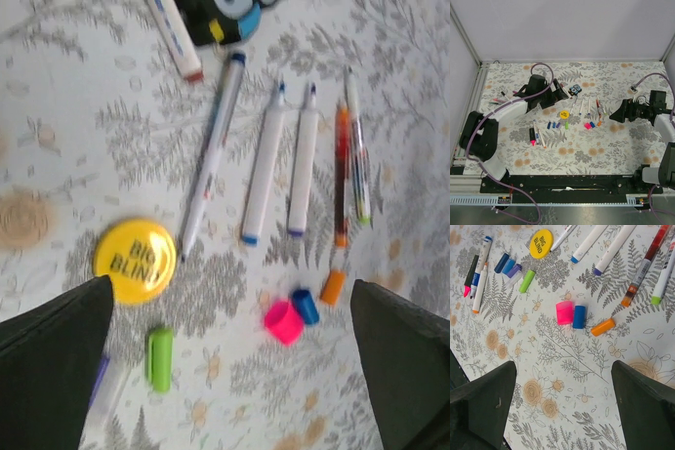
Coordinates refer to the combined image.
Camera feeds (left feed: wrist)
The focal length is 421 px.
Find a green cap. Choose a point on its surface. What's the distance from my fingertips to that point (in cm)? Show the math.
Where the fingertips would meet: at (232, 291), depth: about 14.9 cm
Green cap: at (158, 358), depth: about 25.8 cm
Ahead = object depth - fingertip depth = 25.8 - 14.9 = 10.9 cm
Right of the fingertips: about -4.7 cm
Down from the fingertips: about 5.5 cm
Distance = sqrt(ahead^2 + right^2 + down^2) = sqrt(10.9^2 + (-4.7)^2 + 5.5^2) = 13.1 cm
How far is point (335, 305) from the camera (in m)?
0.383
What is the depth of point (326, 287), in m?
0.365
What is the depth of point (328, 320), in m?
0.381
